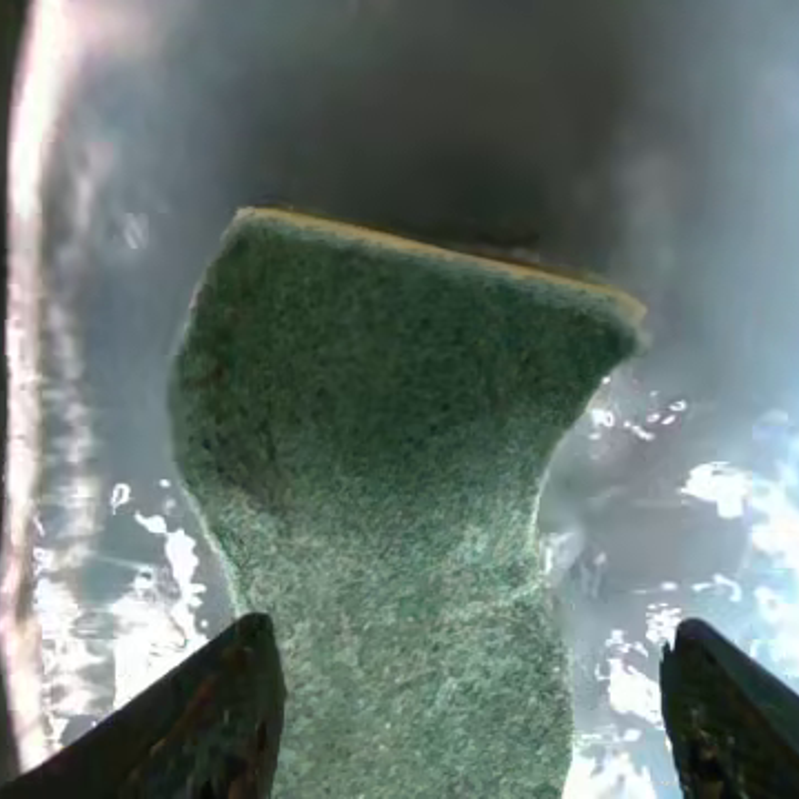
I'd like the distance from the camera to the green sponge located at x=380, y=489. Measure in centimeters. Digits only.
12.8
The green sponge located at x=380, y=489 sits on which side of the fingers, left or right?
left
